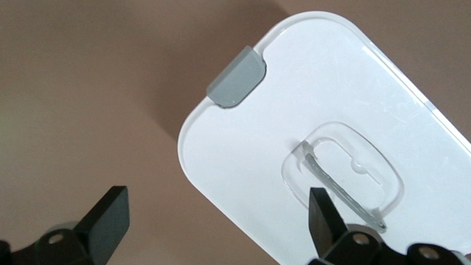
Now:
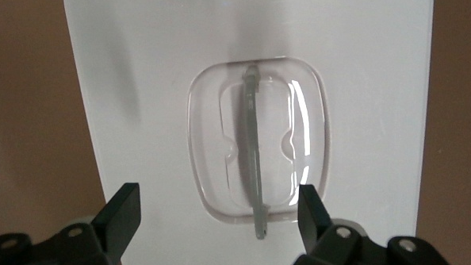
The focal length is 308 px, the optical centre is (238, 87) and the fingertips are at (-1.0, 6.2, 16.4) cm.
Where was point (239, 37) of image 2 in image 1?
[286, 137]
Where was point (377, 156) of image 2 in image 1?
[413, 136]
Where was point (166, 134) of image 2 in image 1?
[288, 210]
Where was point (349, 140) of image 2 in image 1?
[388, 139]
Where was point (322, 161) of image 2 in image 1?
[385, 161]
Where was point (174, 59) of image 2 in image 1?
[263, 170]
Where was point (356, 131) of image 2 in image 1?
[388, 132]
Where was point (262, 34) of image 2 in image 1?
[296, 126]
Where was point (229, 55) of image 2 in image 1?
[289, 147]
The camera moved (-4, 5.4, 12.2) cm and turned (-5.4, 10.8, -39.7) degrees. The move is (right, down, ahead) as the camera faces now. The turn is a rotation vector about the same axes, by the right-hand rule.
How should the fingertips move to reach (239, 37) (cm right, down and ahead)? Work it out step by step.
Match in image 1: (286, 137)
Lens distortion: small
Corrected for the turn = (286, 137) rotated by (5.4, -10.8, 39.7) degrees = (199, 109)
Disparity in y = 109 - 37 = 72 px
Pixels from centre = 109 - 87 = 22 px
Depth = (focal length * move down - pixels from centre * move ahead) / disparity = (308 * 5.4 - 22 * 12.2) / 72 = (1663.2 - 268.4) / 72 = 1394.8 / 72 = 19.4 cm
Right of the camera = (x - centre x) * depth / focal length = (239 - 238) * 19.4 / 308 = 0.1 cm
Down from the camera = (y - centre y) * depth / focal length = (37 - 87) * 19.4 / 308 = -3.1 cm
From the fingertips = (right, down, depth) - fingertips = (0.1, -3.1, 19.4) - (-1.0, 6.2, 16.4) = (1.1, -9.3, 3.0) cm
If I closed now, would that point be between the fingertips? no
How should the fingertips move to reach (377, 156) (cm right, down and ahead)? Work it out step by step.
Match in image 1: (413, 136)
Lens distortion: small
Corrected for the turn = (413, 136) rotated by (5.4, -10.8, 39.7) degrees = (290, 179)
Disparity in x = 290 - 377 = -87 px
Pixels from centre = 290 - 238 = 52 px
Depth = (focal length * move right - pixels from centre * move ahead) / disparity = (308 * (-4) - 52 * 12.2) / (-87) = (-1232 - 634.4) / (-87) = -1866.4 / (-87) = 21.5 cm
Right of the camera = (x - centre x) * depth / focal length = (377 - 238) * 21.5 / 308 = 9.7 cm
Down from the camera = (y - centre y) * depth / focal length = (156 - 87) * 21.5 / 308 = 4.8 cm
From the fingertips = (right, down, depth) - fingertips = (9.7, 4.8, 21.5) - (-1.0, 6.2, 16.4) = (10.7, -1.4, 5.1) cm
If I closed now, would that point be between the fingertips? no
